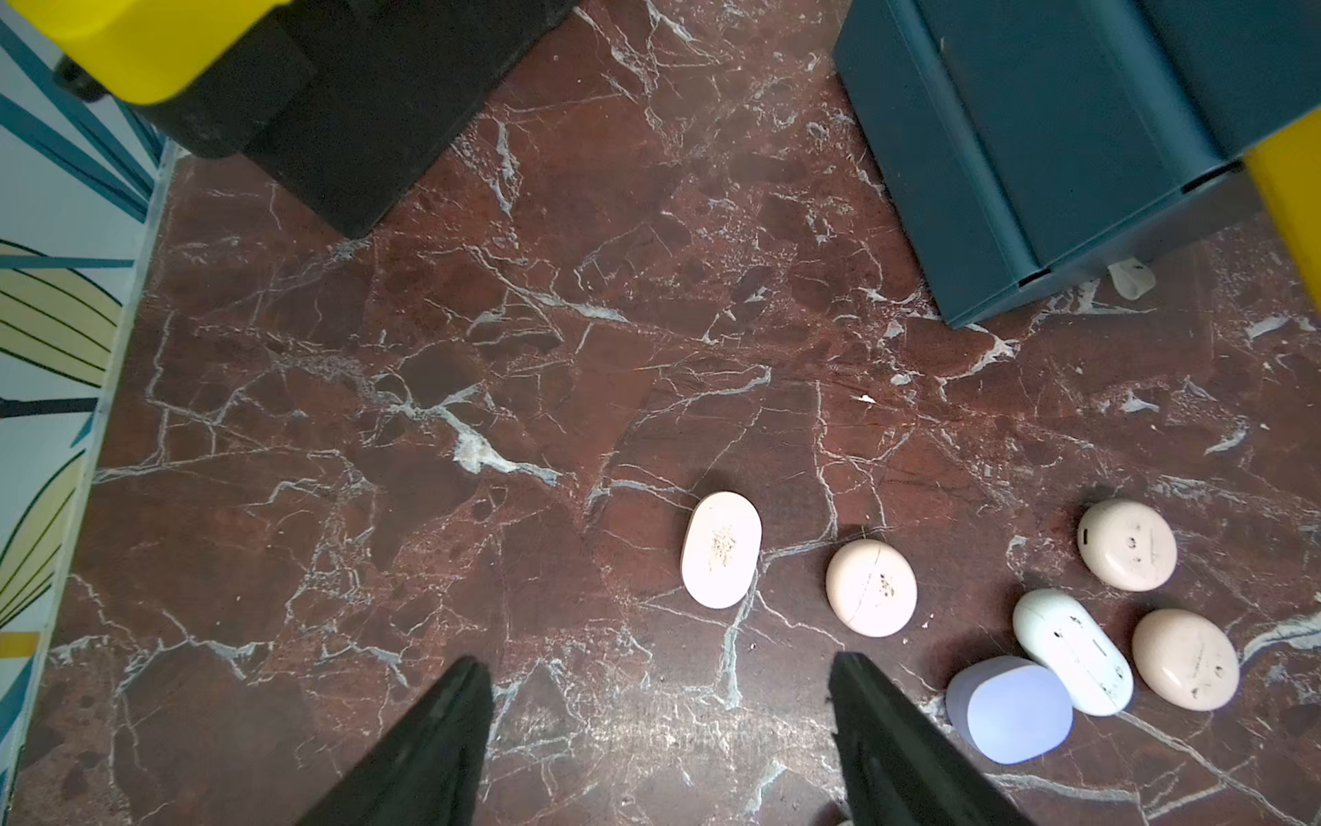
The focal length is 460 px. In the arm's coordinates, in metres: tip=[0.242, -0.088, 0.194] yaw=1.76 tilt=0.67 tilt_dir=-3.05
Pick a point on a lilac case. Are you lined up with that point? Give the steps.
Lilac case: pixel (1006, 698)
Spot straight below the gripper: (636, 566)
Error right in the picture: about 0.198 m
Error up in the picture: about -0.063 m
Picture right, in the arm's axes = (cos(yaw), sin(yaw)) = (cos(1.76), sin(1.76)) = (-0.188, 0.982)
Picture up, in the arm's axes = (-sin(yaw), cos(yaw)) = (-0.982, -0.188)
Move = error right * picture right + error up * picture up = 0.198 * (-0.188, 0.982) + (-0.063) * (-0.982, -0.188) = (0.025, 0.206) m
New position = tip + move = (0.242, -0.088) + (0.025, 0.206) = (0.267, 0.118) m
Distance to move = sqrt(0.025^2 + 0.206^2) = 0.208 m
Lined up (within 0.02 m)? 0.208 >= 0.02, so no
